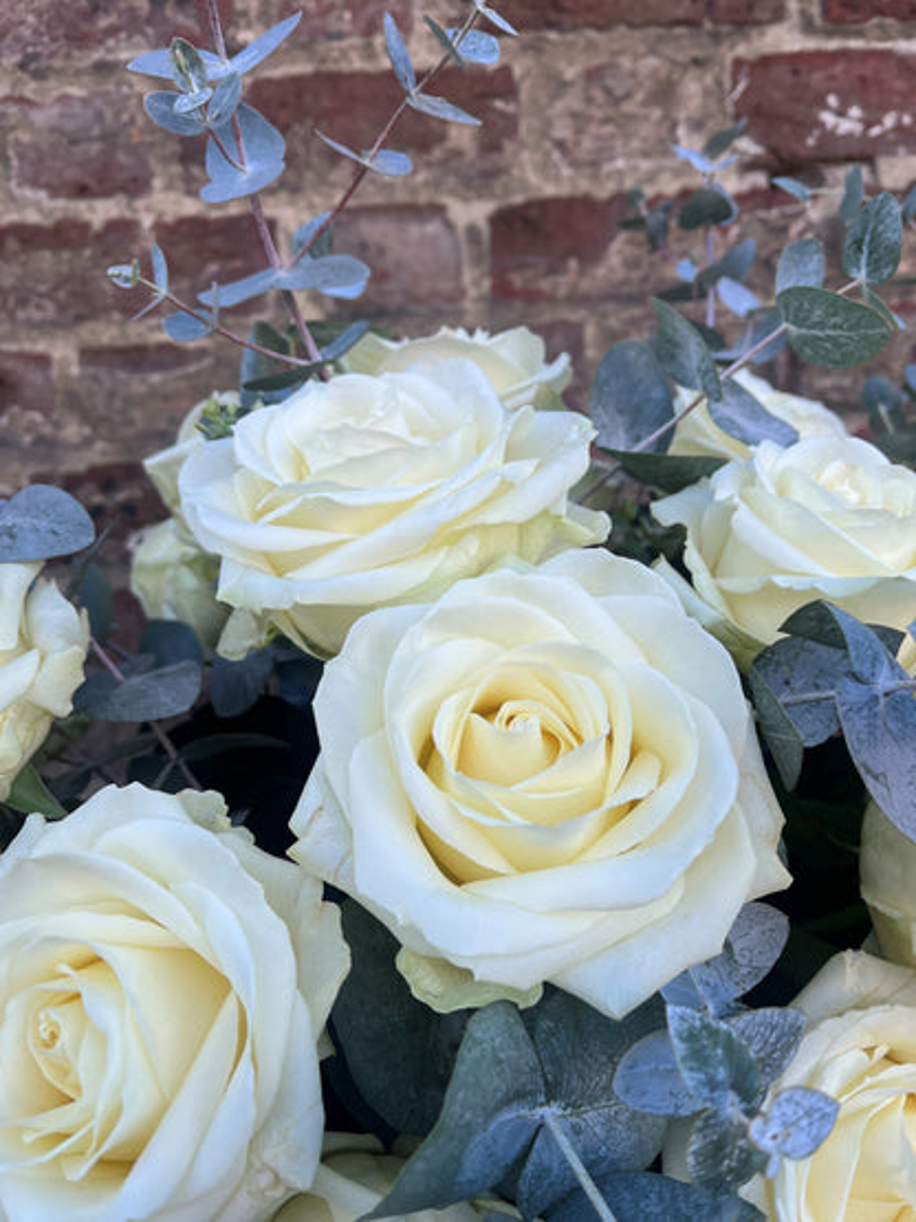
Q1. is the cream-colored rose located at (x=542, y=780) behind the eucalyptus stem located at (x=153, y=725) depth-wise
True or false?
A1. false

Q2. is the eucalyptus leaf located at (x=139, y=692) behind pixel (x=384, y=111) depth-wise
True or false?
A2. false

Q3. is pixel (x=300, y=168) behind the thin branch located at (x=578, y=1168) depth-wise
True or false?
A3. true

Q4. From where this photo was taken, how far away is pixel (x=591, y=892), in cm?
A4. 33.2

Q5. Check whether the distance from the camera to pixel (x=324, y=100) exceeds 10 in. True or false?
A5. true

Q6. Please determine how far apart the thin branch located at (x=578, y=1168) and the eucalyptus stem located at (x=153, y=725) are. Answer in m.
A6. 0.177

